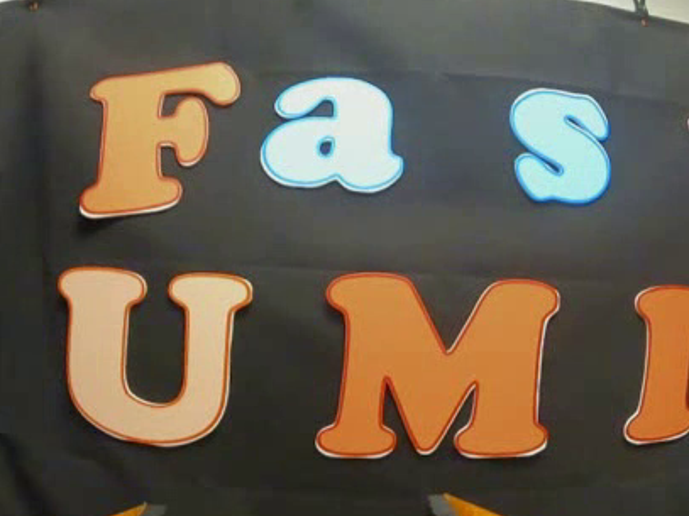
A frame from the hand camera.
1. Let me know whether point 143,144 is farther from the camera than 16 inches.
yes
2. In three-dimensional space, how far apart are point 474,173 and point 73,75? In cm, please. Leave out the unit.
82.5
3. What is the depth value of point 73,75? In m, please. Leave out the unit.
0.965
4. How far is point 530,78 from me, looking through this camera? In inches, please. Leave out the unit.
37.0
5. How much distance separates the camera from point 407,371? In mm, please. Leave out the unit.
797
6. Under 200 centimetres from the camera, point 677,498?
yes
